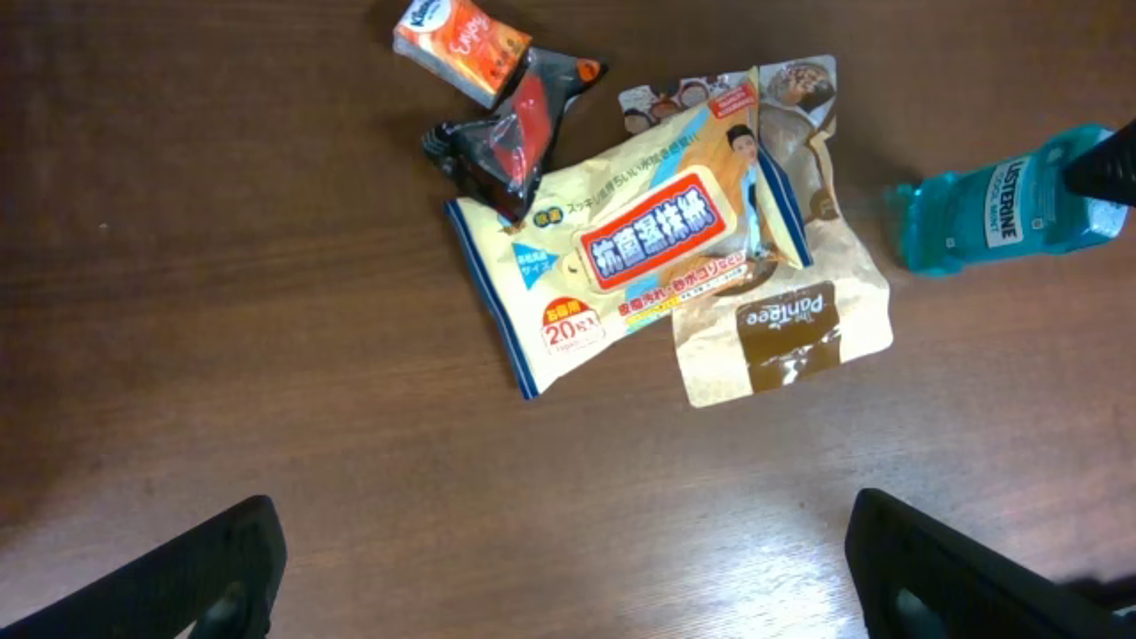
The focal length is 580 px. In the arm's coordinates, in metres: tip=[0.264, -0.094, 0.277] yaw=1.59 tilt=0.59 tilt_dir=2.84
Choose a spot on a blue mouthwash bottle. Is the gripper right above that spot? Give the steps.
Blue mouthwash bottle: at (1003, 212)
Going straight down, the gripper lands at: (476, 414)
Gap right in the picture ≈ 0.332 m
Gap up in the picture ≈ 0.133 m
Picture right, in the arm's axes = (cos(yaw), sin(yaw)) = (cos(1.59), sin(1.59)) = (-0.019, 1.000)
Picture up, in the arm's axes = (-sin(yaw), cos(yaw)) = (-1.000, -0.019)
Move = gap right · picture right + gap up · picture up = 0.332 · (-0.019, 1.000) + 0.133 · (-1.000, -0.019) = (-0.139, 0.329) m
Goal = tip + move = (0.264, -0.094) + (-0.139, 0.329) = (0.125, 0.235) m
Length of the move = √((-0.139)² + 0.329²) = 0.357 m
Lined up (within 0.02 m)? 0.357 ≥ 0.02, so no
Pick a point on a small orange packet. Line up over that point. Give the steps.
Small orange packet: at (451, 38)
Going straight down, the gripper lands at: (476, 414)
Gap right in the picture ≈ -0.023 m
Gap up in the picture ≈ 0.233 m
Picture right, in the arm's axes = (cos(yaw), sin(yaw)) = (cos(1.59), sin(1.59)) = (-0.019, 1.000)
Picture up, in the arm's axes = (-sin(yaw), cos(yaw)) = (-1.000, -0.019)
Move = gap right · picture right + gap up · picture up = -0.023 · (-0.019, 1.000) + 0.233 · (-1.000, -0.019) = (-0.233, -0.027) m
Goal = tip + move = (0.264, -0.094) + (-0.233, -0.027) = (0.031, -0.121) m
Length of the move = √((-0.233)² + (-0.027)²) = 0.235 m
Lined up to begin with (within 0.02 m)? 0.235 ≥ 0.02, so no
